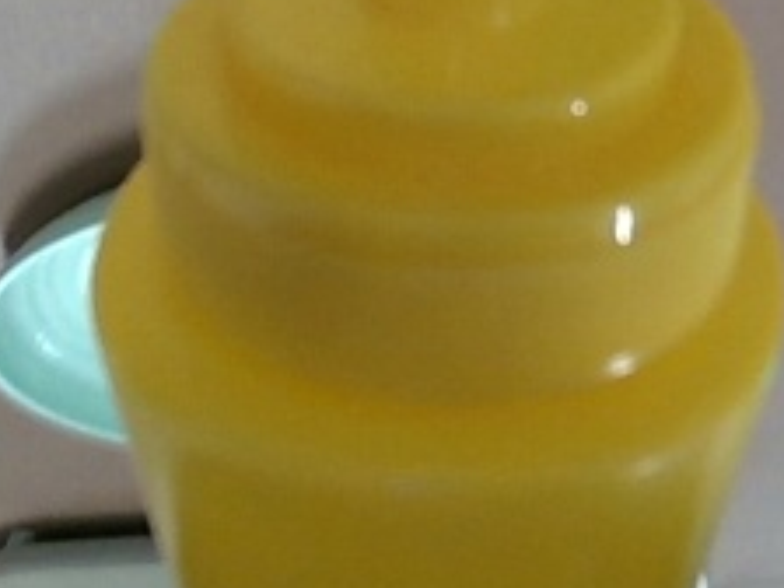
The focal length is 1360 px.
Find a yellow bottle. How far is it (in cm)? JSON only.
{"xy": [442, 281], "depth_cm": 6.9}
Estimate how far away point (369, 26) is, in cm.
7.3
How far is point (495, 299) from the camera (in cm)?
7.1
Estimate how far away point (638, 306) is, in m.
0.076
